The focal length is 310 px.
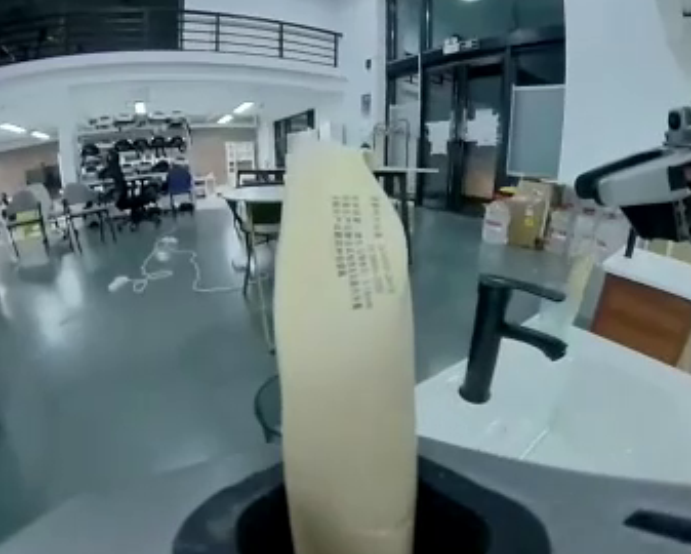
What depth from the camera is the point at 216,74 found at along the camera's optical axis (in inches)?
186.33

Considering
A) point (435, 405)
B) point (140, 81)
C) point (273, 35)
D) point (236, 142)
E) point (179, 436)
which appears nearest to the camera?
point (435, 405)

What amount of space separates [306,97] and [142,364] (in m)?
6.96

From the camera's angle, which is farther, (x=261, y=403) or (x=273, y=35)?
(x=273, y=35)

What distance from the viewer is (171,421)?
35.88 inches

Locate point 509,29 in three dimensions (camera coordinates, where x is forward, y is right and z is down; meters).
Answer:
(3.455, 2.370, -3.565)

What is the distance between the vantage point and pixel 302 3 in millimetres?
5129

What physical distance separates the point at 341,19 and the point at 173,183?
4964 millimetres

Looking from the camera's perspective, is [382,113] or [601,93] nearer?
[601,93]

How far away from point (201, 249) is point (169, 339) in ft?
5.54

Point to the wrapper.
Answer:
[353, 372]

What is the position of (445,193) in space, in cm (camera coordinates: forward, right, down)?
(517.9, 175.6, -145.5)

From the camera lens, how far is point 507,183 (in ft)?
13.74

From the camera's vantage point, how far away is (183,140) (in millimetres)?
4905

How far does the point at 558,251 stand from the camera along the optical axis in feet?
9.72

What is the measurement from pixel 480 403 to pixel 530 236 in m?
3.27

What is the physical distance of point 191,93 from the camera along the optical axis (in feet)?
17.13

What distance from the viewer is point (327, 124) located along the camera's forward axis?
6.32 m
